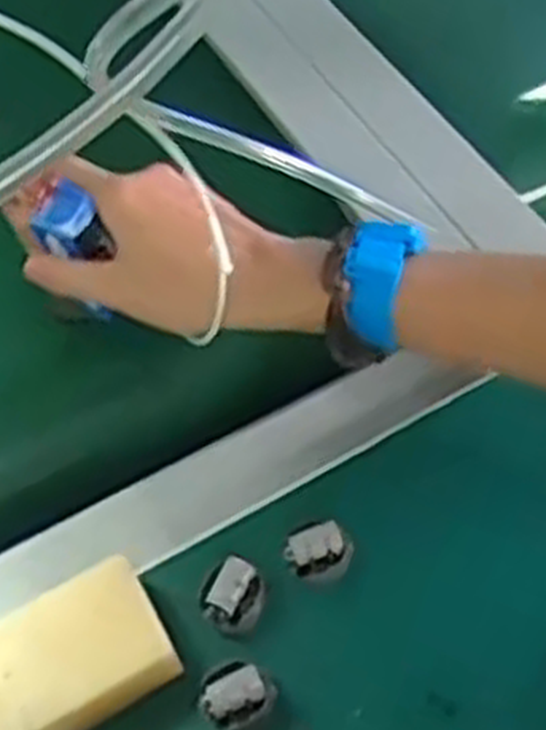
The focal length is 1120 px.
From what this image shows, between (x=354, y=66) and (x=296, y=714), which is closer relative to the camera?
(x=296, y=714)

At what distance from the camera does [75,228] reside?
516mm

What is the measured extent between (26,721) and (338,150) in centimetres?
34.9

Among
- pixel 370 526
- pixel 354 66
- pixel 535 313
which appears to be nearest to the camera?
pixel 535 313

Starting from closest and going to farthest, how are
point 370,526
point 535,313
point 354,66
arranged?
point 535,313
point 370,526
point 354,66

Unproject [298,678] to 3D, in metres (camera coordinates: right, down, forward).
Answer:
(0.011, 0.123, 0.460)

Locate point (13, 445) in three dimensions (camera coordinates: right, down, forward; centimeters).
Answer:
(-15.5, 4.7, 68.8)

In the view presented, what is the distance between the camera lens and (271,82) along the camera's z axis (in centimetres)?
66.4

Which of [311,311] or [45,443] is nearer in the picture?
[311,311]

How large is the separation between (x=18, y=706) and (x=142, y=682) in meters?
0.047

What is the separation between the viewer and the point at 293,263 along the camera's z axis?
0.505 meters

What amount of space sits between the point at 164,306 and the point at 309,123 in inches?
7.34

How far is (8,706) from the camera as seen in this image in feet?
1.469

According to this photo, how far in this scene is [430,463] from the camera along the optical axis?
0.507 metres

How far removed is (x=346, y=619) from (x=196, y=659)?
6.2 centimetres

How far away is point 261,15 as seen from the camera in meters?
0.699

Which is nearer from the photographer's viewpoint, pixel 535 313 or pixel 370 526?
pixel 535 313

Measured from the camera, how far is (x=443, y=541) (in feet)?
1.592

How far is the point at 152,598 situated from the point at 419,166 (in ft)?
0.911

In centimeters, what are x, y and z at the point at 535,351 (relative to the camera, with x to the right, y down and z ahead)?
(10.6, -0.6, 45.0)

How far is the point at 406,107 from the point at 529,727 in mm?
352

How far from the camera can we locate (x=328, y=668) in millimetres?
461

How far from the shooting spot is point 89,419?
0.688 meters
